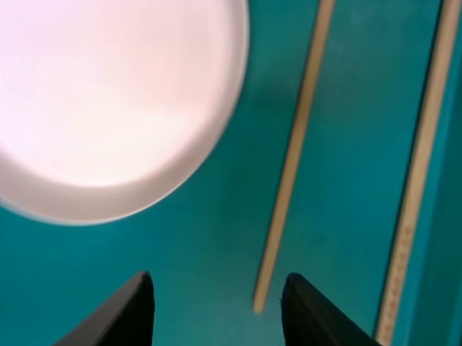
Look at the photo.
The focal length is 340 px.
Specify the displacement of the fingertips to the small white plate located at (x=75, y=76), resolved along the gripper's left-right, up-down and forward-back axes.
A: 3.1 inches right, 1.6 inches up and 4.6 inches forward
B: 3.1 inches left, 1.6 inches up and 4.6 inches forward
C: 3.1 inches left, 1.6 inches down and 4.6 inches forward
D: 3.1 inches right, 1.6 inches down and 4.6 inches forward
B
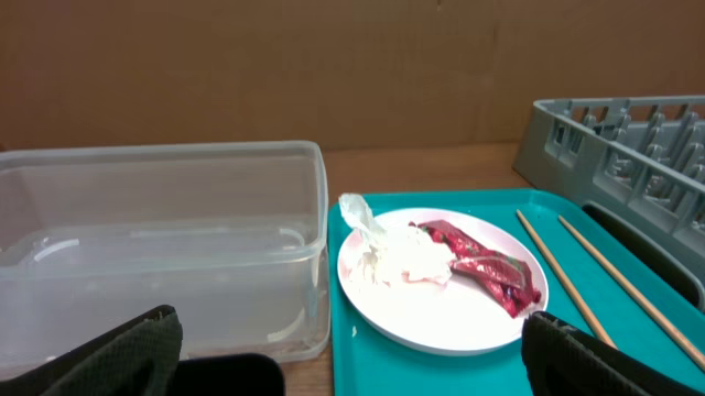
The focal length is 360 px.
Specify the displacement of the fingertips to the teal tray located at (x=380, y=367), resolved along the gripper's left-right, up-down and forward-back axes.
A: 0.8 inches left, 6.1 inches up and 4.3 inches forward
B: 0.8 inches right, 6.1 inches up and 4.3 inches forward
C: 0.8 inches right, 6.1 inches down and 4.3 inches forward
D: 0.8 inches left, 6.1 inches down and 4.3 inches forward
C
